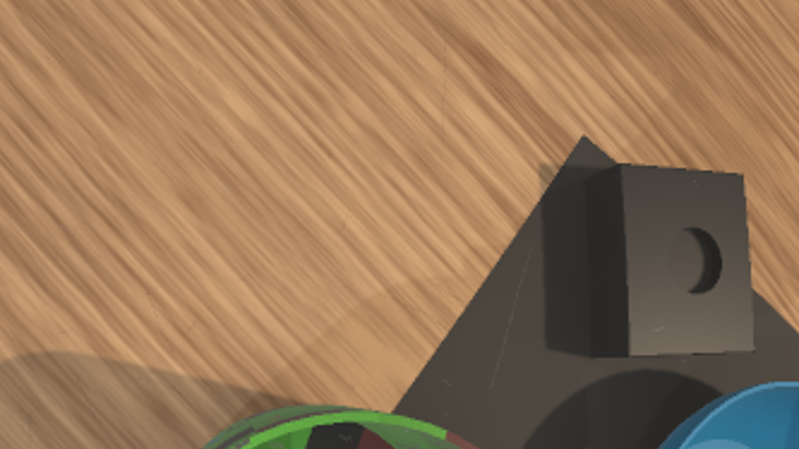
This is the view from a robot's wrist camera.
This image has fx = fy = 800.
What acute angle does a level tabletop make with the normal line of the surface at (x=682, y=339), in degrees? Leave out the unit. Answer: 90
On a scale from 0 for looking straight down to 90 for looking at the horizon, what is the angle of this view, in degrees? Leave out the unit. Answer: 17
